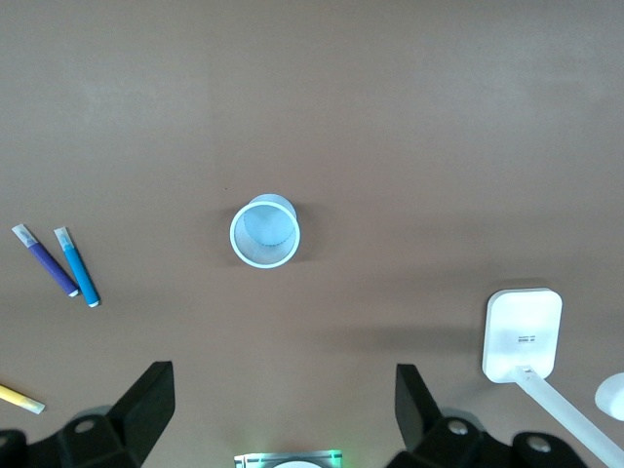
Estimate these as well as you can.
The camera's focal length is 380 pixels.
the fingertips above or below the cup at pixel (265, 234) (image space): below
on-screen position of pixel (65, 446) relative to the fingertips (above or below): below
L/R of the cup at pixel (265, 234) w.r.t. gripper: left
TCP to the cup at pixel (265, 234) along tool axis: 0.43 m
